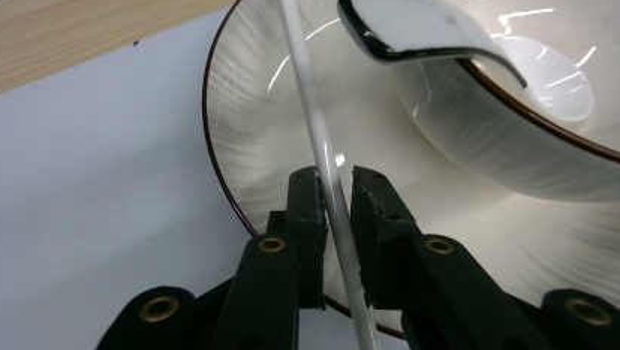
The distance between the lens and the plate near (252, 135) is 13.1cm.
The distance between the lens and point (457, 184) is 13.6cm.
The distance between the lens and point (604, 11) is 12.8cm.
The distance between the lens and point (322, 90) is 14.9cm.
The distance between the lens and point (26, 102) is 14.9cm.
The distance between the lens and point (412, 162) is 13.9cm.
